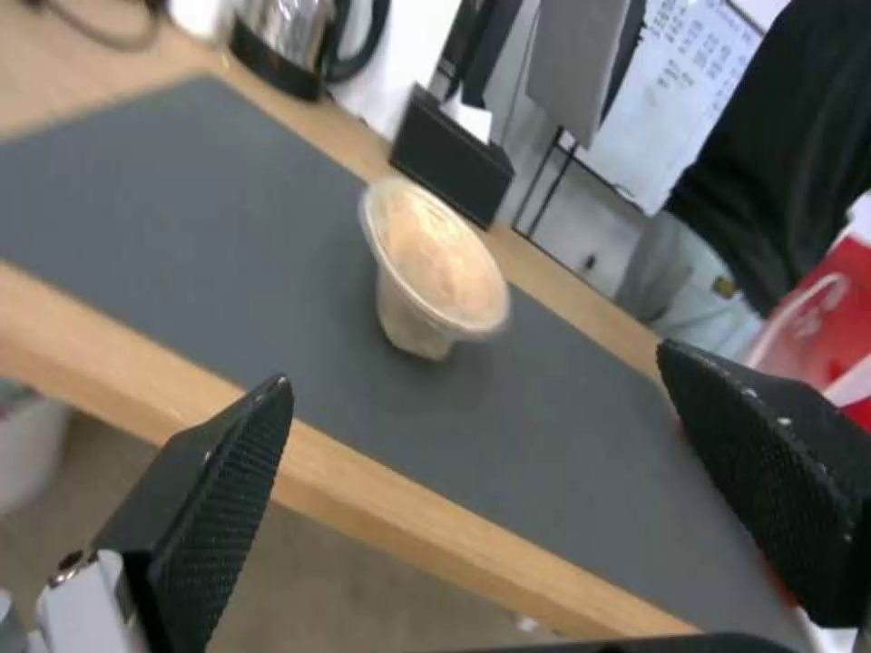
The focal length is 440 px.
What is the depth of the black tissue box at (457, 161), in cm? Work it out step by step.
Actual size ≈ 19.4 cm
Opposite edges: (402, 122), (503, 194)
Size in the image = √((503 - 402)² + (194 - 122)²) = 124 px
Depth = focal length · actual size / size in the image = 440 · 19.4 / 124 = 68.8 cm
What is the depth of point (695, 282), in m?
1.17
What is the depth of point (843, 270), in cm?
50.4
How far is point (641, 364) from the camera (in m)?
0.79
